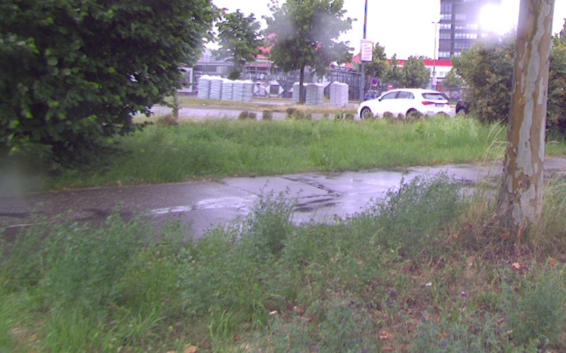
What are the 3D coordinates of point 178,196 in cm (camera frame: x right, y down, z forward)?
(-129, 22, 838)

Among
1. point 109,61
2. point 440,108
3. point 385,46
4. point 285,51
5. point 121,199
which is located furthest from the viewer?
point 385,46

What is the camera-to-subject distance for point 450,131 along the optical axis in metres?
15.4

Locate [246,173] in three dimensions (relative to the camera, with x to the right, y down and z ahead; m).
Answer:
(-0.56, -0.05, 10.53)

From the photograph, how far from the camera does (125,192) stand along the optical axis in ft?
28.7

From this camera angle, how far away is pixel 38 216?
7.25 meters

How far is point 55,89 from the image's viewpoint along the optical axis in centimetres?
892

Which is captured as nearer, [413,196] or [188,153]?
[413,196]

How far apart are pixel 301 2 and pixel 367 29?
4.40m

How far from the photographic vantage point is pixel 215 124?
16571mm

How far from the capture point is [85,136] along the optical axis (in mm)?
9048

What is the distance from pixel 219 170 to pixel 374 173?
2.66 meters

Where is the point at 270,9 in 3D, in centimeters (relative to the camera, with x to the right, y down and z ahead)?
(-75, -948, 3668)

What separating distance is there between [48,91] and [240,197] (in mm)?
2800

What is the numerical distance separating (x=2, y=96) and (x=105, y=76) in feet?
4.33

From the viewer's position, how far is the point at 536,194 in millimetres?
7978

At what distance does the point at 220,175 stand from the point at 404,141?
225 inches

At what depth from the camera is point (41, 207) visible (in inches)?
306

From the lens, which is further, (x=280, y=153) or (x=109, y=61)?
(x=280, y=153)

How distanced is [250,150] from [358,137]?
11.4ft

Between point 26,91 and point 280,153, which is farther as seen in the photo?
point 280,153

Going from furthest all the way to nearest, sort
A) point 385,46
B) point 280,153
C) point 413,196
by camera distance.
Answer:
1. point 385,46
2. point 280,153
3. point 413,196

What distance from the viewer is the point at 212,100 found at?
39.5m
